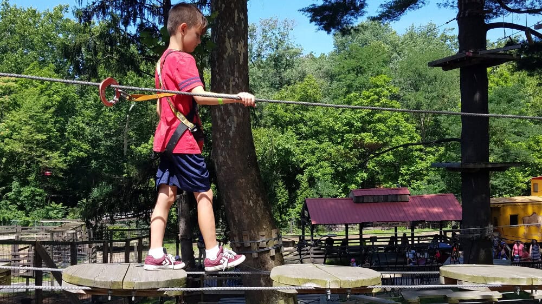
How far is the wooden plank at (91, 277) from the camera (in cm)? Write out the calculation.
Opposite edges: (62, 276), (124, 276)
Physical size ≈ 37.0 cm
Apparent size = 124 - 62 = 62 px
Focal length ≈ 520 px
Depth = focal length * physical size / apparent size = 520 * 37.0 / 62 = 310.3 cm
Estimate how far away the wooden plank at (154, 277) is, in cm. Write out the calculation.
Opposite edges: (124, 276), (187, 276)
Physical size ≈ 36.5 cm
Apparent size = 187 - 124 = 63 px
Depth = focal length * physical size / apparent size = 520 * 36.5 / 63 = 301.3 cm
